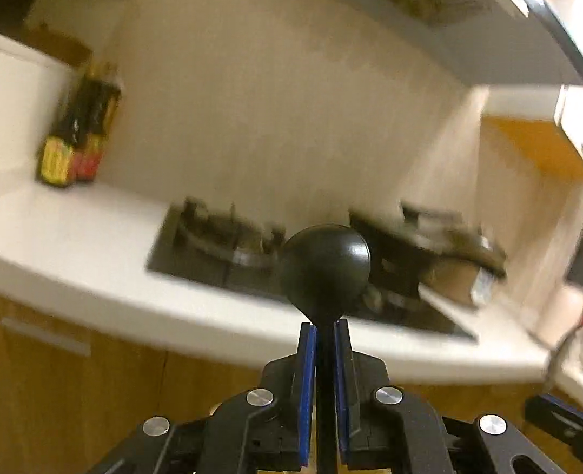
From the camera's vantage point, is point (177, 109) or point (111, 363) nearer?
point (111, 363)

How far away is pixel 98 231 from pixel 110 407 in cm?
27.9

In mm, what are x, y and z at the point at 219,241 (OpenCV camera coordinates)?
(-145, 8, 657)

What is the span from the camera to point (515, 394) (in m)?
0.71

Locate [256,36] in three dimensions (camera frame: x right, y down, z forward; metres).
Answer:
(-0.114, -0.569, 0.822)

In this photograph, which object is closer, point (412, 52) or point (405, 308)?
point (405, 308)

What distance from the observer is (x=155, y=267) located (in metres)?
0.46

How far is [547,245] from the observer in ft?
3.85

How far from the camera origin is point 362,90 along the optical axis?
949 millimetres

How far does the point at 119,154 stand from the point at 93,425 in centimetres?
69.2

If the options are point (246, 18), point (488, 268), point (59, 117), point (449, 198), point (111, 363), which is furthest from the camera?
point (449, 198)

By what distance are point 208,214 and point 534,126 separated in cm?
109.4

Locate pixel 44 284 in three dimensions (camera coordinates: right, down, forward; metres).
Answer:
(-0.304, 0.053, 0.319)

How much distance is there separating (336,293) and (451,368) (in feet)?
1.82

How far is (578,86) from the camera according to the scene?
1.972ft

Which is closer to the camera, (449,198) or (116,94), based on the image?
(116,94)

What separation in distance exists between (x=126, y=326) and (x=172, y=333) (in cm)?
6.0

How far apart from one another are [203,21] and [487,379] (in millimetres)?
1174

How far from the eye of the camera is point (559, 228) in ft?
3.75

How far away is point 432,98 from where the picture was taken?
3.332ft

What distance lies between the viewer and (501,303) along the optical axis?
132.1 centimetres

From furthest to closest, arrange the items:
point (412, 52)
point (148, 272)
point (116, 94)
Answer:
1. point (412, 52)
2. point (116, 94)
3. point (148, 272)

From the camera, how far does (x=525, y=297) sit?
1.21m
